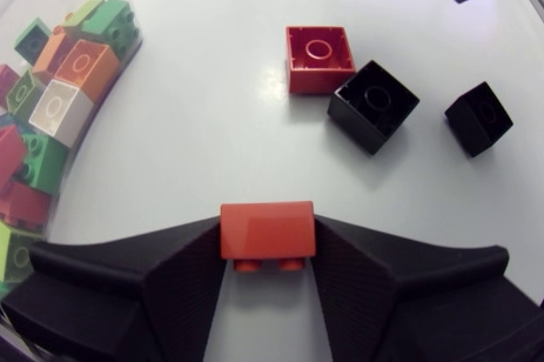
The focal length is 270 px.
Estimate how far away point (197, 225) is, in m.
0.09
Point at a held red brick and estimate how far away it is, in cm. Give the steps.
Pixel: (266, 230)
Edges: (219, 238), (316, 235)
Size in the image = √((316 - 219)² + (238 - 235)²) = 97 px
Physical size ≈ 3.2 cm
Depth = focal length × physical size / size in the image = 270 × 3.2 / 97 = 8.9 cm
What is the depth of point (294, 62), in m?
0.13
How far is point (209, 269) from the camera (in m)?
0.08
